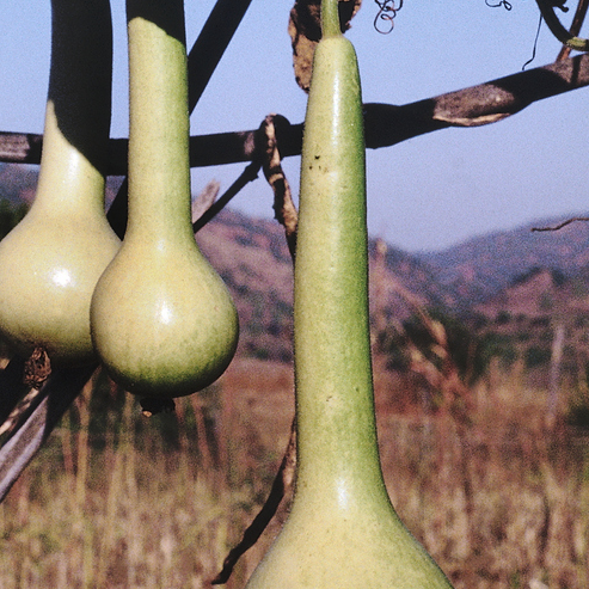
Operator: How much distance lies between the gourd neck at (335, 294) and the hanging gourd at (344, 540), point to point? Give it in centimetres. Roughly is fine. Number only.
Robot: 11
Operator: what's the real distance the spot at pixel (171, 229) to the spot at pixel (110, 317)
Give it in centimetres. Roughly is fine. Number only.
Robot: 6
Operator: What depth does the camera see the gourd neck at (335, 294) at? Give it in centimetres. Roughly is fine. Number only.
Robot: 64
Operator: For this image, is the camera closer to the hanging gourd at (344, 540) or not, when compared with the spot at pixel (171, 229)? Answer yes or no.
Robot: Yes
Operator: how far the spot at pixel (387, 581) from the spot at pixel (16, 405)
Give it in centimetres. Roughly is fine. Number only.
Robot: 32
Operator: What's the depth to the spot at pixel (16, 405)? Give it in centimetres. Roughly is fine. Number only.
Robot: 88
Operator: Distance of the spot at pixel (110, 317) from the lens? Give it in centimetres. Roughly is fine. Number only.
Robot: 74
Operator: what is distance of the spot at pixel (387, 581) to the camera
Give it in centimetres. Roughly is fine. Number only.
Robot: 62
